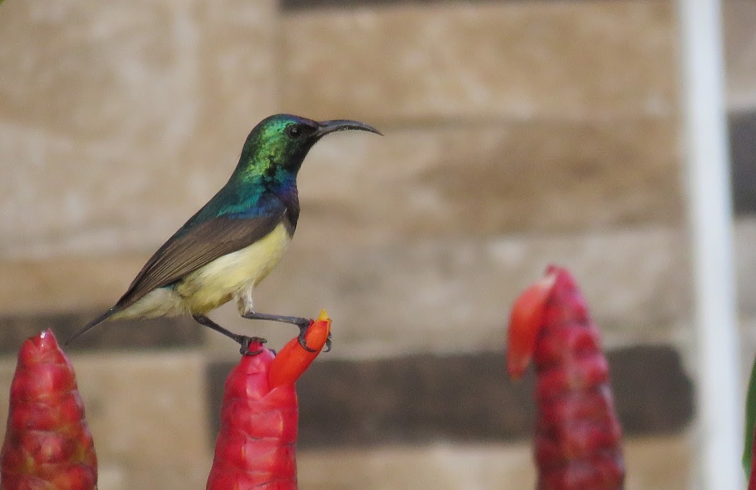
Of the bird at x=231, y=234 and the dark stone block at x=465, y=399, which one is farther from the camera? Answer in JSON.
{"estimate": "dark stone block"}
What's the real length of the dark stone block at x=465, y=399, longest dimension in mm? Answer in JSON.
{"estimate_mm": 252}
